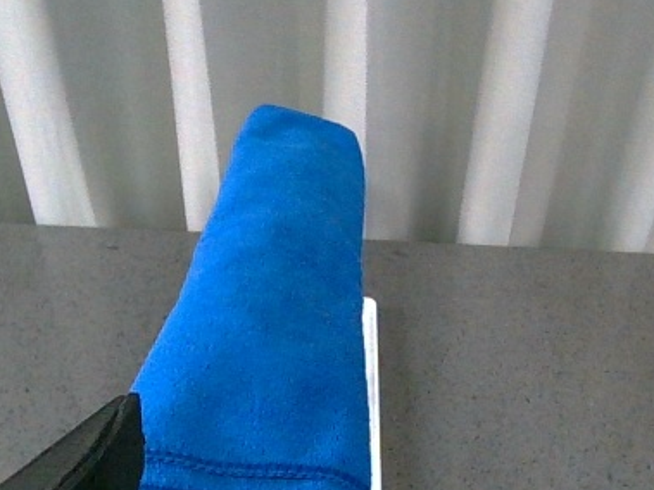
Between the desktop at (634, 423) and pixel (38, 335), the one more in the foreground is the desktop at (634, 423).
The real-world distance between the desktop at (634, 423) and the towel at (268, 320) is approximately 31.2 cm.
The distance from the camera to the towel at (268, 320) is 32.7 cm.
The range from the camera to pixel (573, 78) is 62.7 cm.
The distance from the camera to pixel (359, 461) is 26.8 cm.
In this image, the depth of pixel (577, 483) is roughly 43.4 cm.
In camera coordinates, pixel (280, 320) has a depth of 32.8 cm.
